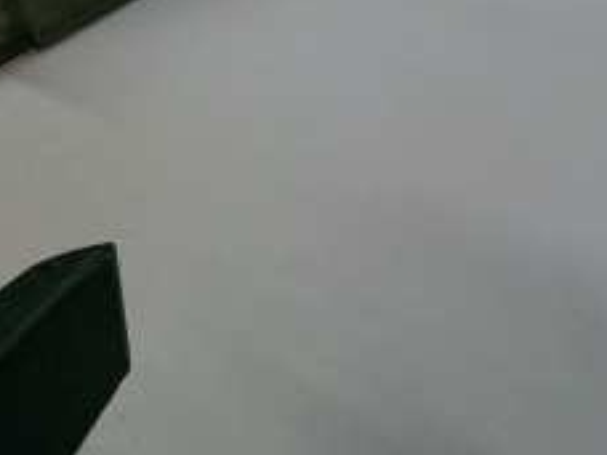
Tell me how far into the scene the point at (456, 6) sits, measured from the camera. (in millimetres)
Estimated at 275 mm.

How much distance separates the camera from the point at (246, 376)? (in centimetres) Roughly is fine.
Its depth is about 15 cm.

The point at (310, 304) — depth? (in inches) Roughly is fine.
Maybe 6 in.

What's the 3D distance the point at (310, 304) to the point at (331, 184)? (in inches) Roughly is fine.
It comes to 2 in.

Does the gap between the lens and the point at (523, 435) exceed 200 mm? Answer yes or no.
No

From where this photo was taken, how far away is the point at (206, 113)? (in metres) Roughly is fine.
Close to 0.23 m.

